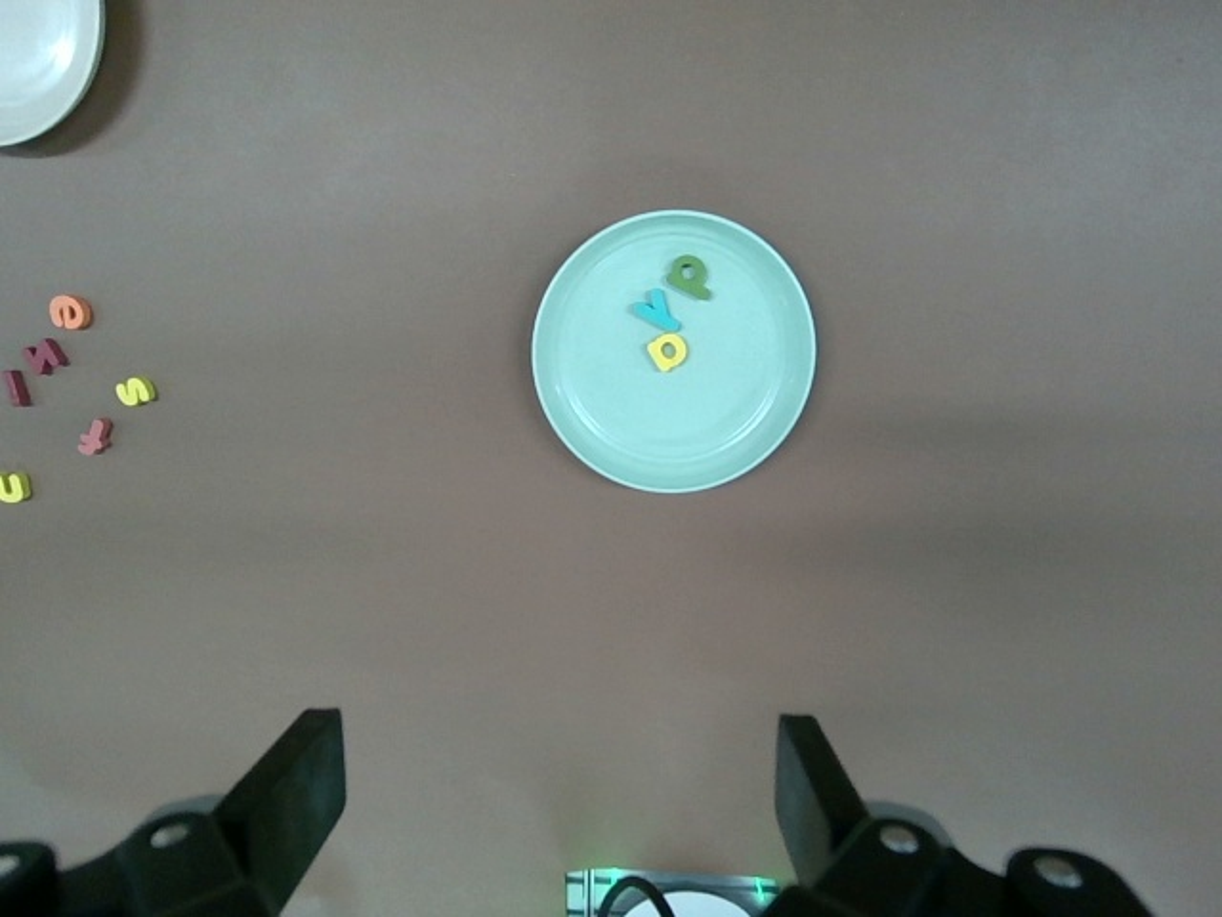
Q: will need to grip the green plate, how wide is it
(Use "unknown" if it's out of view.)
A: Somewhere near 200 mm.
